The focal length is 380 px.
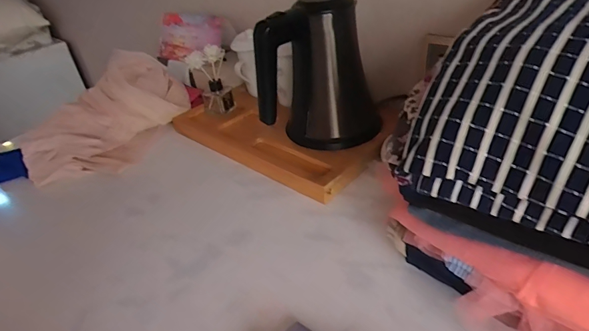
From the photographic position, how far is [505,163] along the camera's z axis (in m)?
0.216

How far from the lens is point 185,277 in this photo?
0.433 metres

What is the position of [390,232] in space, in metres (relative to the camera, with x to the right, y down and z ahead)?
(0.102, 0.071, 0.398)

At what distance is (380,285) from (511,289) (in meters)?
0.137

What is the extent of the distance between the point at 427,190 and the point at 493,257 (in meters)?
0.098

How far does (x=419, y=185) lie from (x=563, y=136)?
0.084 meters

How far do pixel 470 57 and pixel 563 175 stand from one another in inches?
3.64

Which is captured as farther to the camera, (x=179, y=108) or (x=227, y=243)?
(x=179, y=108)

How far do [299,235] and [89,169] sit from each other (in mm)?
412

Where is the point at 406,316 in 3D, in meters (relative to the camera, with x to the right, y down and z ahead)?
(0.109, 0.147, 0.367)

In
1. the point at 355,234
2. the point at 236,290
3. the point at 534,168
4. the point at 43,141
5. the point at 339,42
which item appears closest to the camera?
the point at 534,168

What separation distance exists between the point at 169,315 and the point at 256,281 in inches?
3.79

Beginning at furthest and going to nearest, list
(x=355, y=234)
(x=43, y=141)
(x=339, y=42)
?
(x=43, y=141) → (x=339, y=42) → (x=355, y=234)

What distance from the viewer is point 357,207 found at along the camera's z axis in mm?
496

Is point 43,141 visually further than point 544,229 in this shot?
Yes

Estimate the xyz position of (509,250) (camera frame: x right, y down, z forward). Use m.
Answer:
(0.164, 0.065, 0.288)

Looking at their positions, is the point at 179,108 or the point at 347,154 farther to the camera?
the point at 179,108

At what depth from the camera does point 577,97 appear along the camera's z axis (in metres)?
0.199

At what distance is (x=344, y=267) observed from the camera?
42.1 centimetres

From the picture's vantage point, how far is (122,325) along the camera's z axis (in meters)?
0.395

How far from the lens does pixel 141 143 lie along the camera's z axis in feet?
2.313

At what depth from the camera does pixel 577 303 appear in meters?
0.255

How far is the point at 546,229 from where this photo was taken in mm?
215
